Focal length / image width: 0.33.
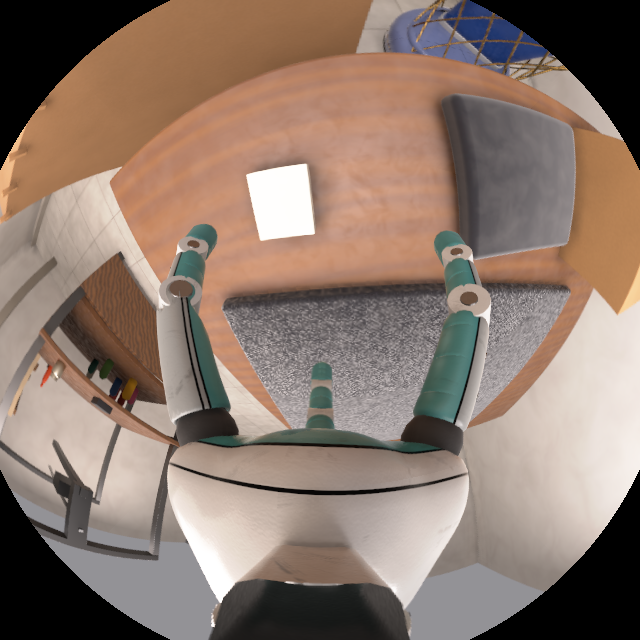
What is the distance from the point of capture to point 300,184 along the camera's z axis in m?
0.231

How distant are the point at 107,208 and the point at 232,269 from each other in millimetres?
1537

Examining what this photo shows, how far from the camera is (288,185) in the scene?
0.232 metres

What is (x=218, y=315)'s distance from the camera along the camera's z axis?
16.77 inches

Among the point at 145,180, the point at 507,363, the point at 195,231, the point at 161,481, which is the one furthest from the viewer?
the point at 161,481

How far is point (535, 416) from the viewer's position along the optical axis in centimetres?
95.2

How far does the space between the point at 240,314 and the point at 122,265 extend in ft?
4.902

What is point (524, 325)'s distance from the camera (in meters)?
0.371

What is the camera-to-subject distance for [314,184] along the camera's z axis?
255 mm

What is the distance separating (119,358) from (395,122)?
1976 mm

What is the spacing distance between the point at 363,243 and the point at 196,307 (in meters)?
0.294

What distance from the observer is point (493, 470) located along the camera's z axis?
141.9 centimetres

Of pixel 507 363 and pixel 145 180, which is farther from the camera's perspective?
pixel 507 363

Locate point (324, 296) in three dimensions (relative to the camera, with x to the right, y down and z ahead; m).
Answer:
(0.007, -0.039, 0.351)

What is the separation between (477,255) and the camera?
0.848 feet

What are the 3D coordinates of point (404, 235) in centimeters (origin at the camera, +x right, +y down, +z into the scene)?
(13.3, -13.3, 30.0)

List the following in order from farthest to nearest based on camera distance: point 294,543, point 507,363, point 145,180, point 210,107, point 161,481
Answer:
1. point 161,481
2. point 507,363
3. point 145,180
4. point 210,107
5. point 294,543

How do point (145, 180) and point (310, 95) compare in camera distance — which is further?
point (145, 180)

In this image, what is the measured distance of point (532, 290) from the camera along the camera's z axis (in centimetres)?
30.5

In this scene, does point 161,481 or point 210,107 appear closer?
point 210,107

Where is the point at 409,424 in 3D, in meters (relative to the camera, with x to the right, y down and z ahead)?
(0.025, 0.030, 0.052)

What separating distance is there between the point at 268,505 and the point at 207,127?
0.374 meters

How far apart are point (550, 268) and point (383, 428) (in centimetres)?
81.5
